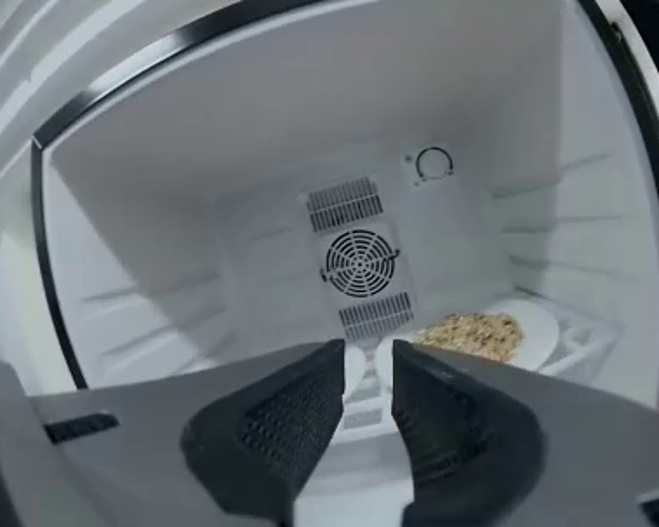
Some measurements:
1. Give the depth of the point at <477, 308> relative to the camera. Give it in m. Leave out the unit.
0.298
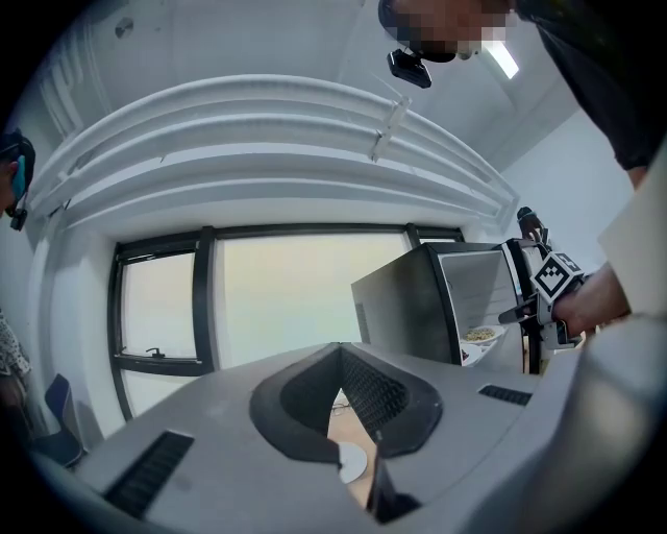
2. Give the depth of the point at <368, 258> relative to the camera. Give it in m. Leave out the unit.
1.231
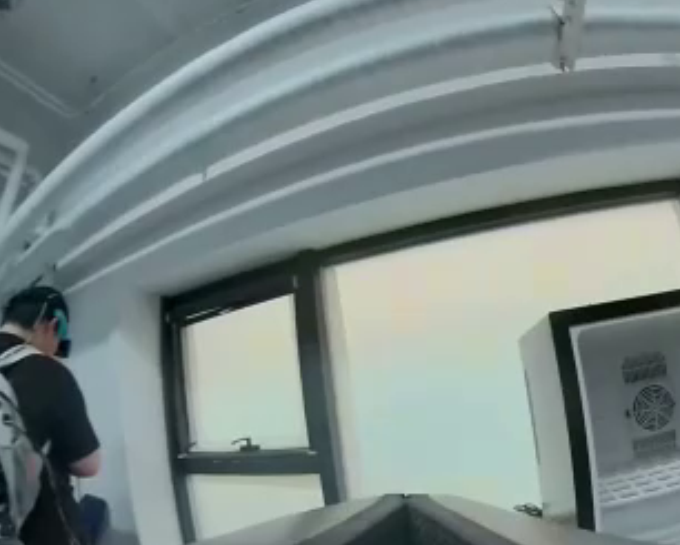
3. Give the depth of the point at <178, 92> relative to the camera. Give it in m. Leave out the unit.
0.893
